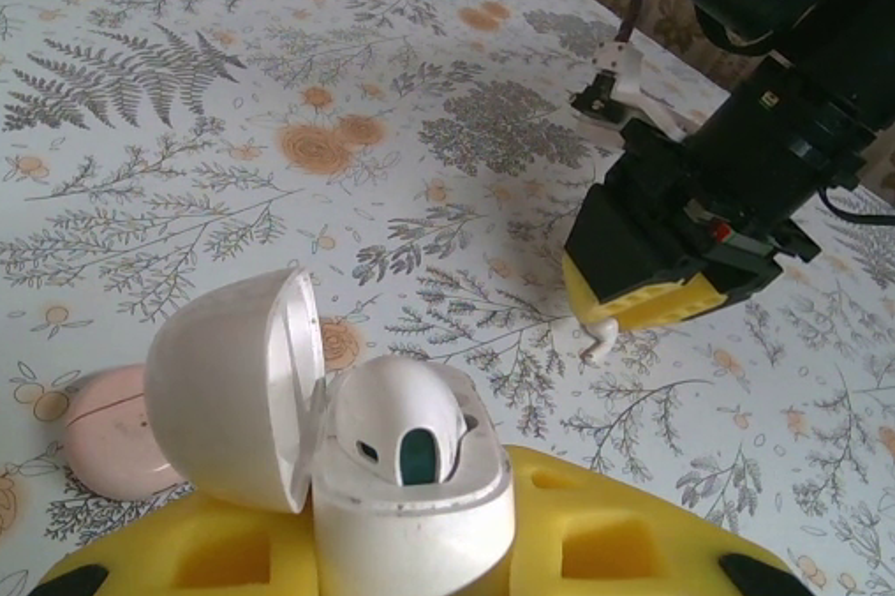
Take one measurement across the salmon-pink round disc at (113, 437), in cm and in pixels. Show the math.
Physical span ≈ 4.8 cm
Edge pixels: (91, 374), (135, 499)
Apparent span = sqrt((135 - 91)^2 + (499 - 374)^2) = 133 px
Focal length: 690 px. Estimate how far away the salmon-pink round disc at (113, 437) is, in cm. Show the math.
Depth = focal length * physical span / apparent span = 690 * 4.8 / 133 = 24.9 cm
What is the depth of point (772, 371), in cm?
39.8
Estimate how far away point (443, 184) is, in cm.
42.9
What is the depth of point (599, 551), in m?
0.069
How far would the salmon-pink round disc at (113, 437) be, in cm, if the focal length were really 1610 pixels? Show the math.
Depth = focal length * physical span / apparent span = 1610 * 4.8 / 133 = 58.1 cm
